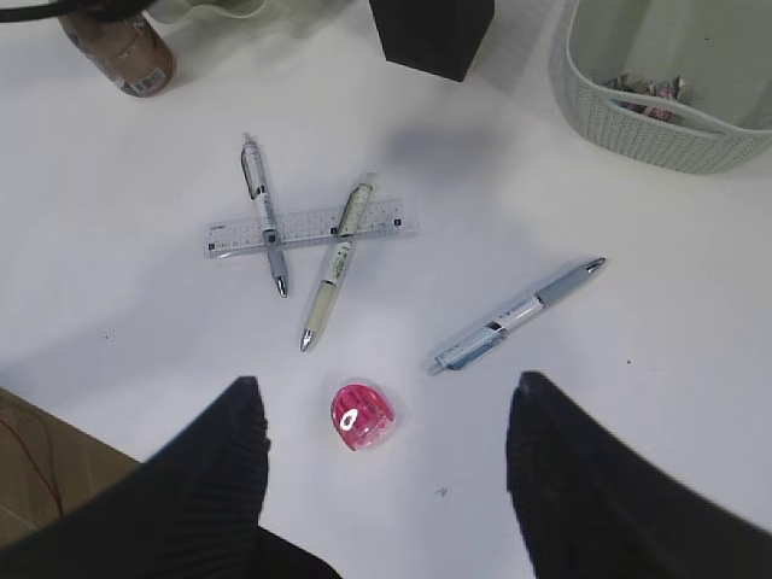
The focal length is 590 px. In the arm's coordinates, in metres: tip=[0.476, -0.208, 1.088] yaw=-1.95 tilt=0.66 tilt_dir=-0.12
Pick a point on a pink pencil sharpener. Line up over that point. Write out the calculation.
Pink pencil sharpener: pixel (363, 415)
Going straight down, the gripper lands at: (458, 391)
Offset right in the picture ≈ -0.065 m
Offset up in the picture ≈ -0.016 m
Picture right, in the arm's axes = (cos(yaw), sin(yaw)) = (cos(-1.95), sin(-1.95)) = (-0.370, -0.929)
Picture up, in the arm's axes = (-sin(yaw), cos(yaw)) = (0.929, -0.370)
Move = offset right * picture right + offset up * picture up = -0.065 * (-0.370, -0.929) + (-0.016) * (0.929, -0.370) = (0.009, 0.066) m
Goal = tip + move = (0.476, -0.208) + (0.009, 0.066) = (0.485, -0.142) m
Distance to move = sqrt(0.009^2 + 0.066^2) = 0.067 m
Lined up before the move (within 0.02 m)? 0.067 >= 0.02, so no
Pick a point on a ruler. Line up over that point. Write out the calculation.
Ruler: pixel (234, 238)
Going straight down, the gripper lands at: (458, 391)
Offset right in the picture ≈ -0.174 m
Offset up in the picture ≈ 0.121 m
Picture right, in the arm's axes = (cos(yaw), sin(yaw)) = (cos(-1.95), sin(-1.95)) = (-0.370, -0.929)
Picture up, in the arm's axes = (-sin(yaw), cos(yaw)) = (0.929, -0.370)
Move = offset right * picture right + offset up * picture up = -0.174 * (-0.370, -0.929) + 0.121 * (0.929, -0.370) = (0.177, 0.117) m
Goal = tip + move = (0.476, -0.208) + (0.177, 0.117) = (0.653, -0.091) m
Distance to move = sqrt(0.177^2 + 0.117^2) = 0.212 m
Lined up before the move (within 0.02 m)? 0.212 >= 0.02, so no
